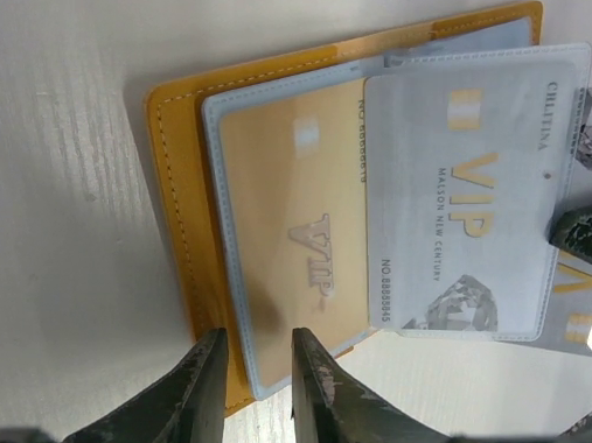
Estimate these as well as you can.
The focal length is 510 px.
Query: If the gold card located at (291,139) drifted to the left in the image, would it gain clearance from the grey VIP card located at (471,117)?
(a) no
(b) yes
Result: b
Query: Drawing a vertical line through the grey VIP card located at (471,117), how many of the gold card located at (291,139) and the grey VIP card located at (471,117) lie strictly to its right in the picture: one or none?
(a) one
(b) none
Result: b
